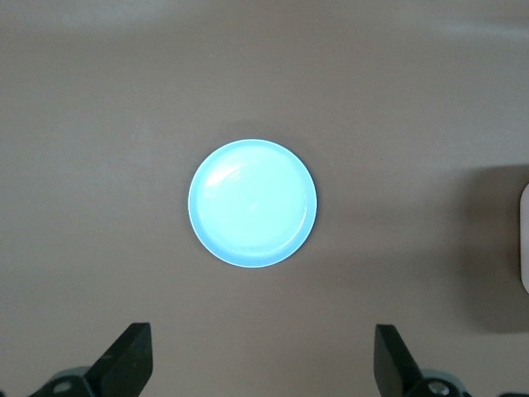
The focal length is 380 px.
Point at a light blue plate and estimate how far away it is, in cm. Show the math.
Pixel: (251, 196)
Opposite edges: (207, 158), (298, 248)
Size in pixels = sqrt((298 - 207)^2 + (248 - 158)^2) = 128 px
Actual size ≈ 18.6 cm
Distance = focal length * actual size / size in pixels = 380 * 18.6 / 128 = 55.2 cm
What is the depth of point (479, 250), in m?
0.575
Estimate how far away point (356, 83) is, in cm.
56.4
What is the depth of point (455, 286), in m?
0.577
